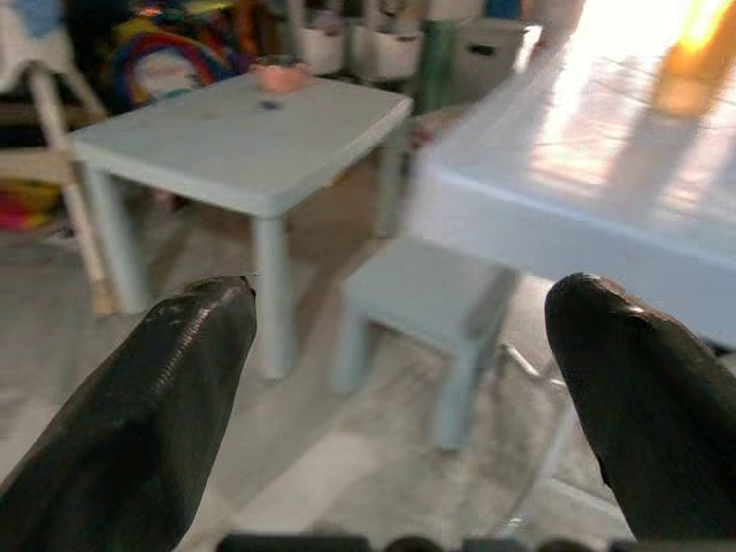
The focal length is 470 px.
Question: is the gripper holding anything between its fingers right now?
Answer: No, there's nothing held between the fingers.

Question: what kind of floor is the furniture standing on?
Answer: A grey, concrete-looking floor

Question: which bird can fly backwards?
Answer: The hummingbird

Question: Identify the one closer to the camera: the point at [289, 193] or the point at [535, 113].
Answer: the point at [535, 113]

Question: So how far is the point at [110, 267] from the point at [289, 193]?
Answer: approx. 0.52 metres

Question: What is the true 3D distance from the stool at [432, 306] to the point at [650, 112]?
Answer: approx. 0.53 metres

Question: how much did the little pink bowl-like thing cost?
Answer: I can't tell its price from a photo.

